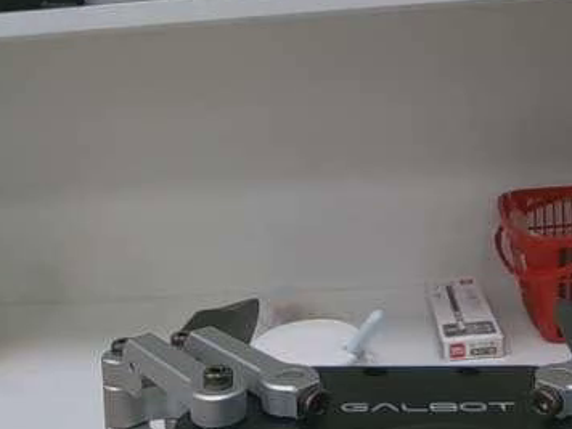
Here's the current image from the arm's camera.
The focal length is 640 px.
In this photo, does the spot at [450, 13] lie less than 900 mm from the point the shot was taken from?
Yes

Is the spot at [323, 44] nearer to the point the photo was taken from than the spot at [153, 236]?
Yes

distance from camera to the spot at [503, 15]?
It's 656 mm away.

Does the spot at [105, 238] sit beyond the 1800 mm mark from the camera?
No

